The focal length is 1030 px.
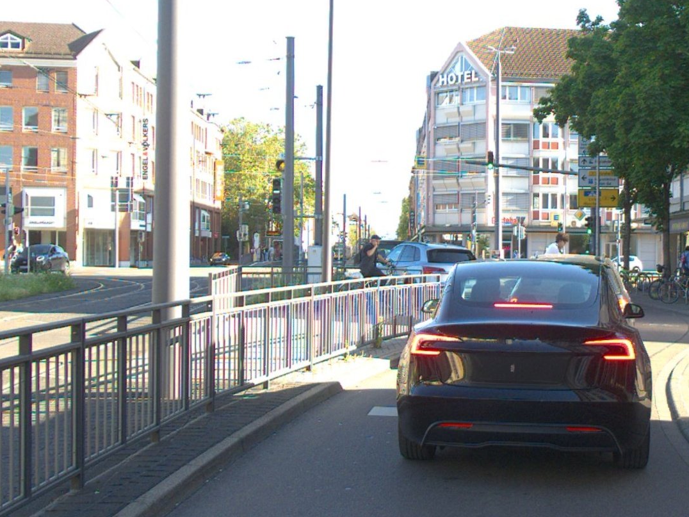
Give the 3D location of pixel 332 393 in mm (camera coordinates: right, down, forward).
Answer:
(-115, 1317, 10699)

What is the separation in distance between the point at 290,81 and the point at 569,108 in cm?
1515

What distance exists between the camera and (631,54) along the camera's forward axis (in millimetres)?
33269

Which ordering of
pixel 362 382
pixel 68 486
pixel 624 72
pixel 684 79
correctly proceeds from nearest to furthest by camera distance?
pixel 68 486
pixel 362 382
pixel 684 79
pixel 624 72

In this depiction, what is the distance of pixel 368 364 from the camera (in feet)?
41.2

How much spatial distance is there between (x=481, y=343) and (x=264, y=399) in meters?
3.46

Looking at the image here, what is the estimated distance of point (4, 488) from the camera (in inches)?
207

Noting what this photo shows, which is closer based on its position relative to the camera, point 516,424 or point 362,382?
point 516,424

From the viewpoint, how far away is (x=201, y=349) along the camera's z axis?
865 centimetres

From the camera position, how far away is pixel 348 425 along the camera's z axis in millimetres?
9031

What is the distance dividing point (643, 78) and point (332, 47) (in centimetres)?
2184

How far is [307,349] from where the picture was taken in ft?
37.8

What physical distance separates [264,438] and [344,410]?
164 centimetres

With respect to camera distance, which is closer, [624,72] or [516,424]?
[516,424]

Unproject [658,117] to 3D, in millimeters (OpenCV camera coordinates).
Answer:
(8309, -3563, 26719)

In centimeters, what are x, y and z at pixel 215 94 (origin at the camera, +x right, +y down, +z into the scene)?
(-367, -449, 3017)

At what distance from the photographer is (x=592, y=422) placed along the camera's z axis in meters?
6.67

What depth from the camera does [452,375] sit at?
22.8 feet

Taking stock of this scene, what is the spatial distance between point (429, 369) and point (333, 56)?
22.5 feet

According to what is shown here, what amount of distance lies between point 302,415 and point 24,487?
432cm

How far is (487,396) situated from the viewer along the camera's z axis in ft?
22.4

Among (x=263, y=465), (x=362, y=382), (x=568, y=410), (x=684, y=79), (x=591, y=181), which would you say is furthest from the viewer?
(x=591, y=181)

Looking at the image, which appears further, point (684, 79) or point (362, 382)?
point (684, 79)
